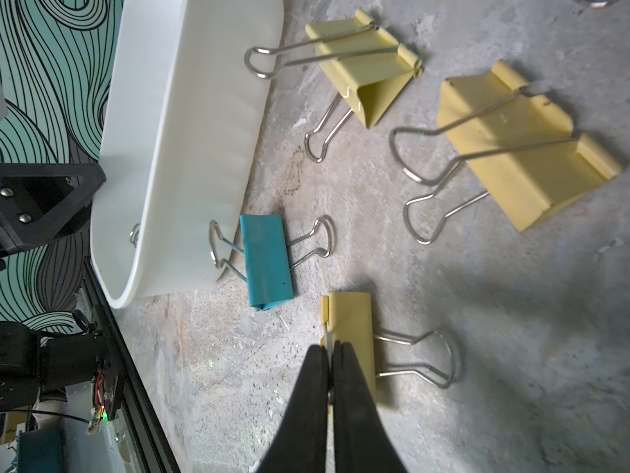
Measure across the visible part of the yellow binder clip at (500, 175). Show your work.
Actual span: about 5.4 cm
Edges: (443, 83), (531, 225)
Span in pixels = sqrt((531 - 443)^2 + (225 - 83)^2) = 167 px
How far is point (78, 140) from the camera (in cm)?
57.8
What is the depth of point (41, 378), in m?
0.360
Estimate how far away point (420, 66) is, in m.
0.119
